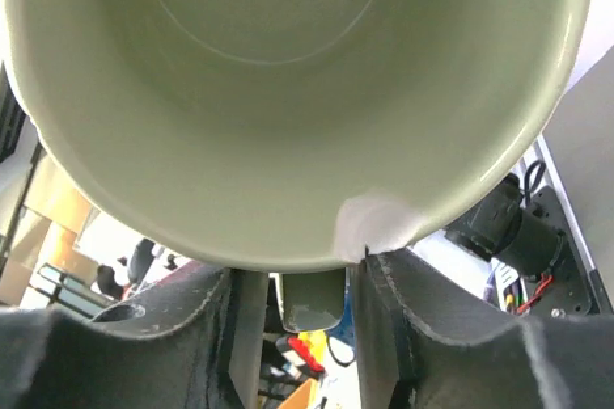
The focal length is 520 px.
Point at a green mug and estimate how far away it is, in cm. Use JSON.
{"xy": [295, 34], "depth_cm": 14.9}
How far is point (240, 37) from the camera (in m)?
0.15
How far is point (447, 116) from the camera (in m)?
0.12
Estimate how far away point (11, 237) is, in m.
3.97
